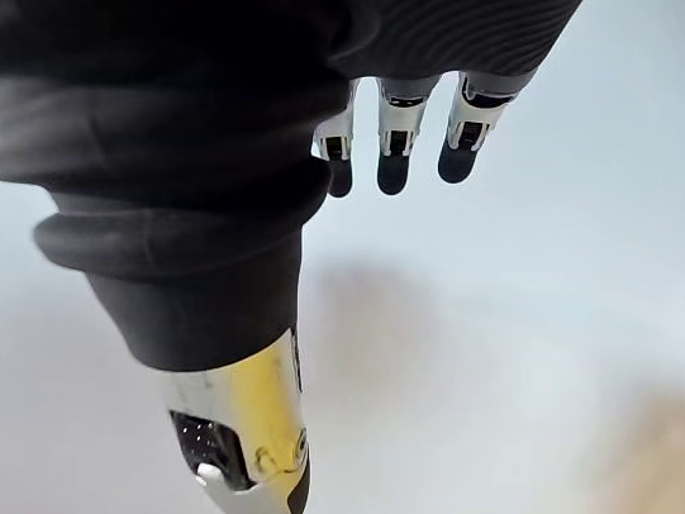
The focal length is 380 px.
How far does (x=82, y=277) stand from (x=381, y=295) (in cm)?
18.8

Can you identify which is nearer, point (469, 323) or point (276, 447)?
point (276, 447)

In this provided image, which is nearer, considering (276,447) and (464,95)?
(276,447)

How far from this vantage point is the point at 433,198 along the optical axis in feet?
0.98

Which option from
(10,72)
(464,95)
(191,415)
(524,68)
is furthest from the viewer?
(464,95)

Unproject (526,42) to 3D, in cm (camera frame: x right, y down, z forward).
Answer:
(3.7, -4.3, 7.9)

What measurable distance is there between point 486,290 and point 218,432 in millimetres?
247

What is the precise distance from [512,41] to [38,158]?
83mm

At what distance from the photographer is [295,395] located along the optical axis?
0.07m

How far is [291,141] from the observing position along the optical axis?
5.3 cm

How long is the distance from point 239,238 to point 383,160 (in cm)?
13.3

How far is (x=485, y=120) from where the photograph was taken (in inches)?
5.42

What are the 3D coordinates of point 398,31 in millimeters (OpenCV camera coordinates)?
(10, -39, 68)

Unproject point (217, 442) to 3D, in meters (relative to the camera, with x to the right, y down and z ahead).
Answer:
(-0.022, 0.032, 0.065)

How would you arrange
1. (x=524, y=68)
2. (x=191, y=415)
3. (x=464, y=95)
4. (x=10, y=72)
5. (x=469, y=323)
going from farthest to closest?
(x=469, y=323), (x=464, y=95), (x=524, y=68), (x=191, y=415), (x=10, y=72)

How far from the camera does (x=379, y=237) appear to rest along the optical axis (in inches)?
10.91

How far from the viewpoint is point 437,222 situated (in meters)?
0.29

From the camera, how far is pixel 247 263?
5.6cm

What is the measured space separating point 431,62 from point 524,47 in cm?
2.0

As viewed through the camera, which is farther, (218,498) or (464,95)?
(464,95)

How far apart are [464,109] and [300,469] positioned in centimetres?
12.1

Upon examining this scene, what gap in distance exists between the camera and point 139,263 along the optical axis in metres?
0.05

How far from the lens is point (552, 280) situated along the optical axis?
289mm
